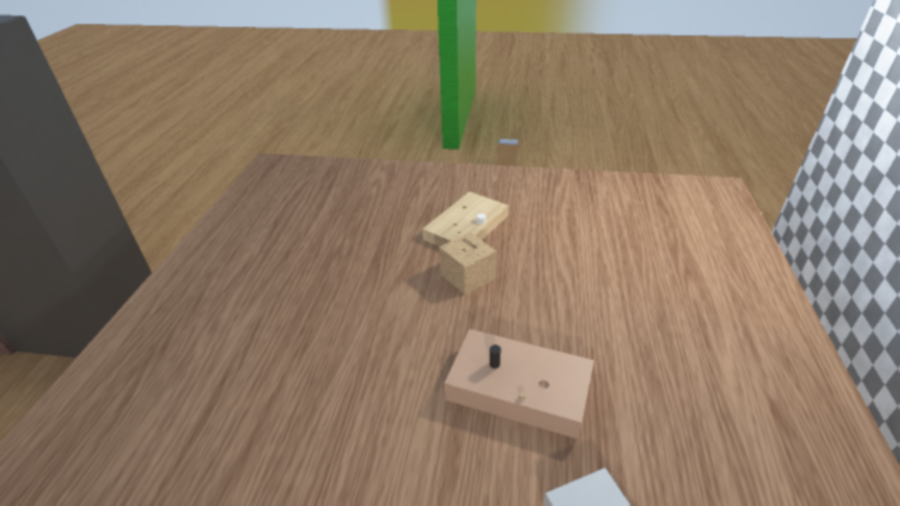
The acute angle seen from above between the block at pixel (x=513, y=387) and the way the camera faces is 69°.
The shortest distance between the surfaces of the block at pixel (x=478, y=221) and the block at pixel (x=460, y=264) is 1.3 centimetres.
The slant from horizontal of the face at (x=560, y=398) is 0°.
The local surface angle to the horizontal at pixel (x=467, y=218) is 0°.
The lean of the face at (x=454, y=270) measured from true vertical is 1°.
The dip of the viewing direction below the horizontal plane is 39°.
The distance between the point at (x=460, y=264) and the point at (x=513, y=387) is 25.1 centimetres.
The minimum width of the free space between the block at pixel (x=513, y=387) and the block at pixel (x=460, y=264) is 11.8 centimetres.
